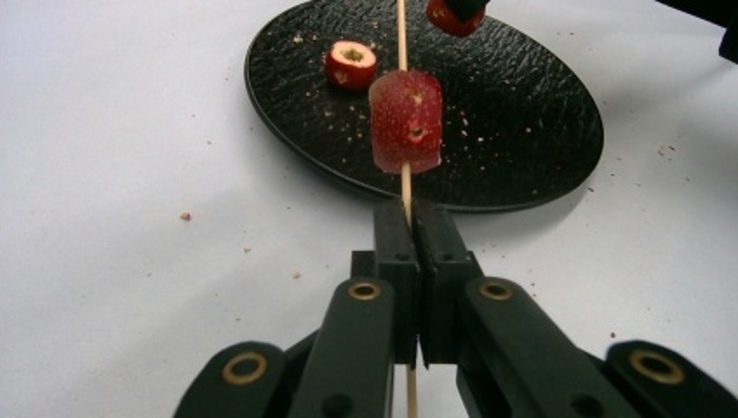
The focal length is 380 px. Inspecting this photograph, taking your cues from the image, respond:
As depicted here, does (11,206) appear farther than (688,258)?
No

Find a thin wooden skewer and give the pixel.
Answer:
(404, 187)

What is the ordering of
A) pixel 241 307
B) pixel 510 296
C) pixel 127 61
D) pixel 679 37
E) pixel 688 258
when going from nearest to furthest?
pixel 510 296 < pixel 241 307 < pixel 688 258 < pixel 127 61 < pixel 679 37

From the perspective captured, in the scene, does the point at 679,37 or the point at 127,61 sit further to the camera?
the point at 679,37

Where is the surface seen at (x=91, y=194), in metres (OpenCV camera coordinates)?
(-0.122, -0.007, 0.165)

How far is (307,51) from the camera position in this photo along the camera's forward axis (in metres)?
0.233

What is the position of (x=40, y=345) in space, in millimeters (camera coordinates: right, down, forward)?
(-110, 46, 126)

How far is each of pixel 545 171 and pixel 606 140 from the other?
0.301 feet

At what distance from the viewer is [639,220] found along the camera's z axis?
204 millimetres

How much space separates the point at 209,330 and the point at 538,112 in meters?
0.215

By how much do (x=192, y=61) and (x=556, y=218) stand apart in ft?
0.764

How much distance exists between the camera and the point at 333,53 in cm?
21.2

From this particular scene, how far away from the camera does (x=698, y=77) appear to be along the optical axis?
1.065 feet

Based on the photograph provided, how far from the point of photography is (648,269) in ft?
0.603

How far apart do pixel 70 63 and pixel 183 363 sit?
19.7 cm

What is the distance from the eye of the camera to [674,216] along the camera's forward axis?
0.210 meters

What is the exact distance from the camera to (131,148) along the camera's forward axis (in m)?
0.184

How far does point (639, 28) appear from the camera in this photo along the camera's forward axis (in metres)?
0.374
